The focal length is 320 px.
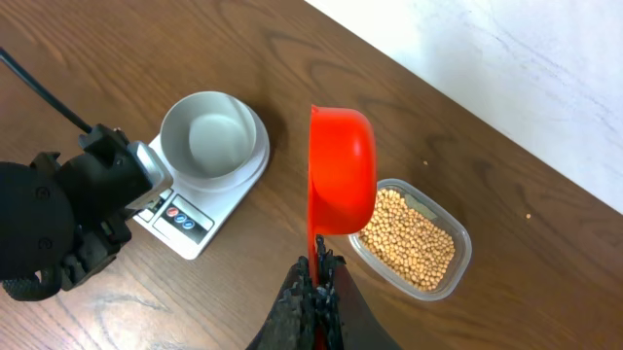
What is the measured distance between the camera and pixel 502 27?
408 millimetres

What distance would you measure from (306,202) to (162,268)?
0.723ft

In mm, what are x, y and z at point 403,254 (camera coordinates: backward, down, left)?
(-420, 108, -127)

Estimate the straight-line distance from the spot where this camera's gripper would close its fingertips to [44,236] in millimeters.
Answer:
152

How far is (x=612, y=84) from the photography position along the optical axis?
388 millimetres

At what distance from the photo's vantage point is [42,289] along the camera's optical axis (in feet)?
0.730

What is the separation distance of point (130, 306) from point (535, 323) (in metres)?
0.588

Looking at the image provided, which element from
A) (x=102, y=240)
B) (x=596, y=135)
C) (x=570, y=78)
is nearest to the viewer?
(x=102, y=240)

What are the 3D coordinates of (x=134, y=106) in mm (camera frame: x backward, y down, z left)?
(-484, -103, 268)

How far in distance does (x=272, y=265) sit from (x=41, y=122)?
39.9 cm

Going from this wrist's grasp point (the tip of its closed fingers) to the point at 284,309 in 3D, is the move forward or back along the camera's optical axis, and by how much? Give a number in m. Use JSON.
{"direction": "back", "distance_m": 0.024}

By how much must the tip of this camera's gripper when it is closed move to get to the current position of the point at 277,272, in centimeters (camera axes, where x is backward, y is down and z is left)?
(-35.3, 10.6, 4.3)

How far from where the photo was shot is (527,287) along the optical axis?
1.608 ft

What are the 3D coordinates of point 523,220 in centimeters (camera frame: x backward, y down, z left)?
(-51.9, 7.8, -35.6)

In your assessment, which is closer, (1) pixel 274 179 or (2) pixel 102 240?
(2) pixel 102 240

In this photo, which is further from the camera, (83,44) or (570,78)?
(83,44)

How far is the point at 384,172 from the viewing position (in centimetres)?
50.7

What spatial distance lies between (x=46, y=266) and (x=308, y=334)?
0.542ft

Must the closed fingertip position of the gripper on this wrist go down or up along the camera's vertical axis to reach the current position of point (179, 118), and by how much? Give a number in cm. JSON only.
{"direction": "up", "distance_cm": 10.8}

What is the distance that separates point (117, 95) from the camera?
485mm

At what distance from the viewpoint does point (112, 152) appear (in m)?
0.235

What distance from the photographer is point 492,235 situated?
0.504 metres

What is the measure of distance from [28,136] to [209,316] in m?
0.368

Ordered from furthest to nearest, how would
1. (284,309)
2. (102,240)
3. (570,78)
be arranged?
(570,78)
(102,240)
(284,309)

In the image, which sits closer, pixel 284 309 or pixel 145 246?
pixel 284 309

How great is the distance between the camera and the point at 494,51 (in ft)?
1.442

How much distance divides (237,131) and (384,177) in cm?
23.9
